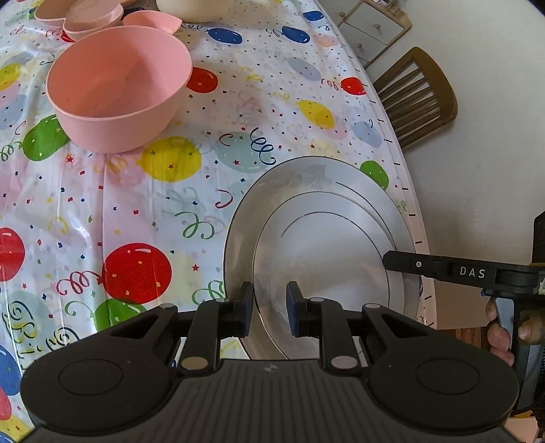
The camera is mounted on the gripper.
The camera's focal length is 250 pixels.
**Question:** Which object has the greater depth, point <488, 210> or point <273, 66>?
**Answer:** point <488, 210>

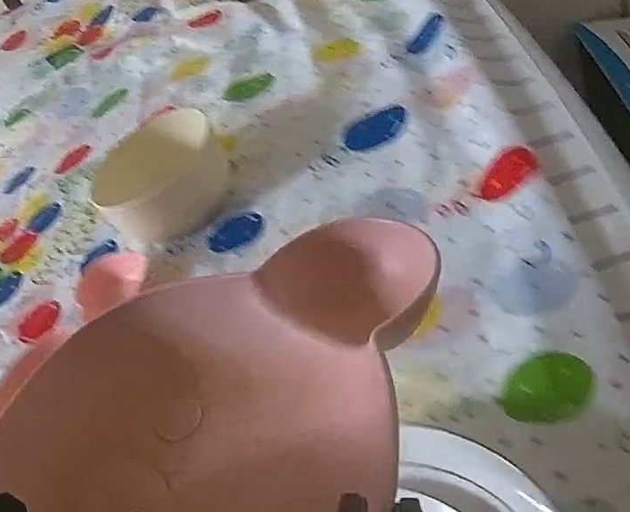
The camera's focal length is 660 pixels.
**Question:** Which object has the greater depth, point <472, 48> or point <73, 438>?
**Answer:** point <472, 48>

